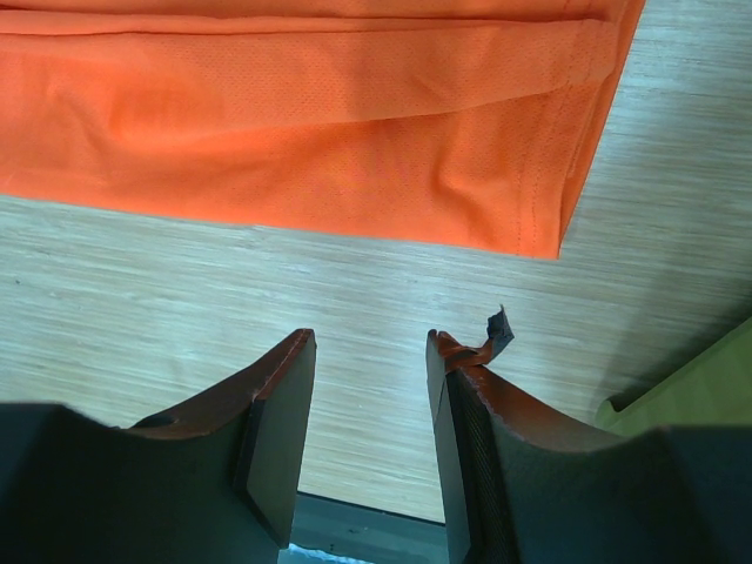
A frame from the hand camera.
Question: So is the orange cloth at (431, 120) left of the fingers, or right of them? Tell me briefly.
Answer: In this image, the orange cloth at (431, 120) sits on the gripper's right.

